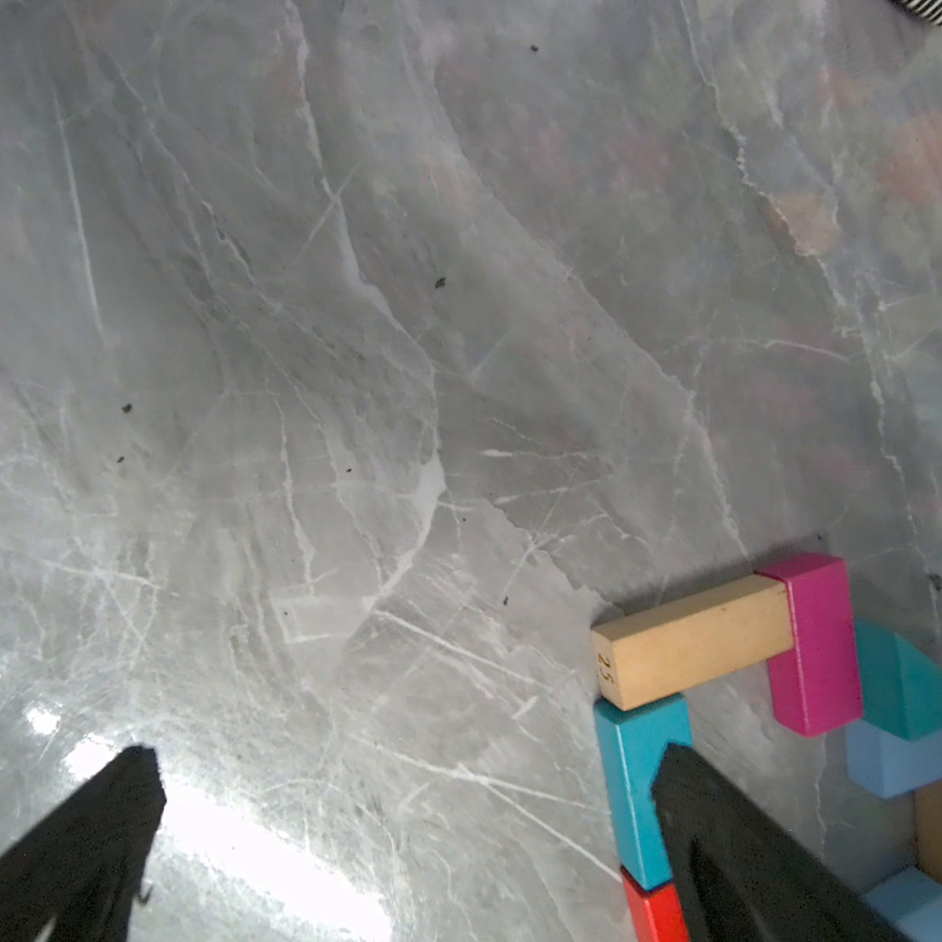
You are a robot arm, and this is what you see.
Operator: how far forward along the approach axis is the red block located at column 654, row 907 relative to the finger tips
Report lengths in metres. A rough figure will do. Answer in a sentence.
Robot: The fingertips would draw level with the red block located at column 654, row 907 after a forward move of 0.04 metres.
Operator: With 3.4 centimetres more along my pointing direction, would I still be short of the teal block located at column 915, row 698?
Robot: Yes
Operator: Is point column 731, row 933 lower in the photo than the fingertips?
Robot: Yes.
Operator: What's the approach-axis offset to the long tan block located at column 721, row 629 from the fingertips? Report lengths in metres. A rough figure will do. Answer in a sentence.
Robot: Looking down the gripper's axis, the fingertips are behind the long tan block located at column 721, row 629 by 0.08 metres.
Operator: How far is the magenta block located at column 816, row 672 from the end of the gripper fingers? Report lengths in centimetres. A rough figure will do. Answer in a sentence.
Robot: From the fingertips, the distance to the magenta block located at column 816, row 672 comes to 19 centimetres.
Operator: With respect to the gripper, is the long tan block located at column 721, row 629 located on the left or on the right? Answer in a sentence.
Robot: To grasp the long tan block located at column 721, row 629, the jaws have to slide right.
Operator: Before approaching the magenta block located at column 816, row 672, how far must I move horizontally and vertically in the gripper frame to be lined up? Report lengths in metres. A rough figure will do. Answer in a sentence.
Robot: To line the gripper up with the magenta block located at column 816, row 672 in its own frame, it should move 0.15 metres to the right and 0.07 metres down.
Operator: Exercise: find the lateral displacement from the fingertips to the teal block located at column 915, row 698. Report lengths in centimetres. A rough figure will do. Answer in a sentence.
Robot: Lining my fingers up with the teal block located at column 915, row 698 takes a sideways move of 18 centimetres to the right.
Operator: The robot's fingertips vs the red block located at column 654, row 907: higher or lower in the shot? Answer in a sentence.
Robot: The robot's fingertips are higher in the shot.
